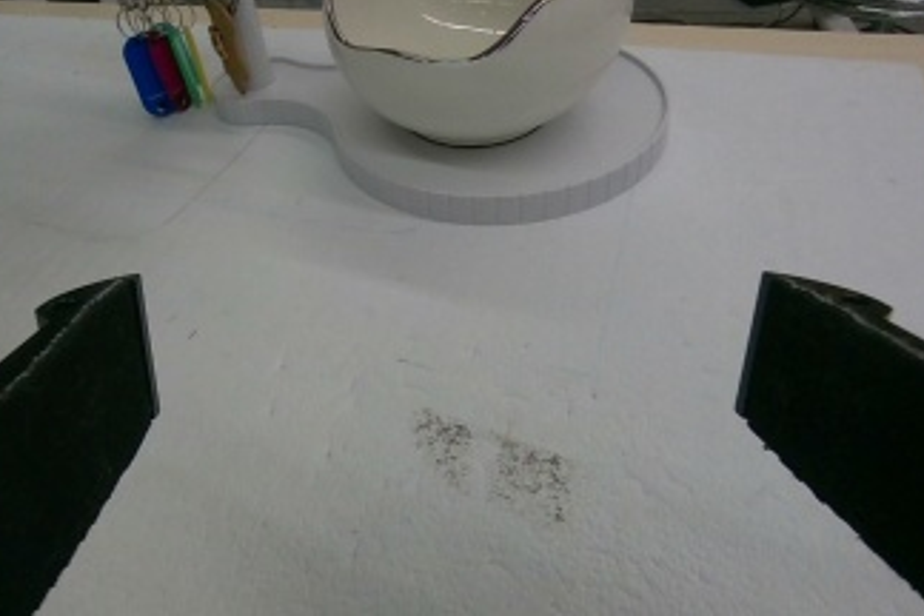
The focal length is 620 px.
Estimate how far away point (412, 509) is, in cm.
18.1
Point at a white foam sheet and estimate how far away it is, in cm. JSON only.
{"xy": [449, 440], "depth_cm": 19.6}
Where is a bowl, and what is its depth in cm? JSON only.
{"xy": [477, 18], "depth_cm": 31.7}
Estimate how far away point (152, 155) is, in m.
0.351
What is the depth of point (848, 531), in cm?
16.2
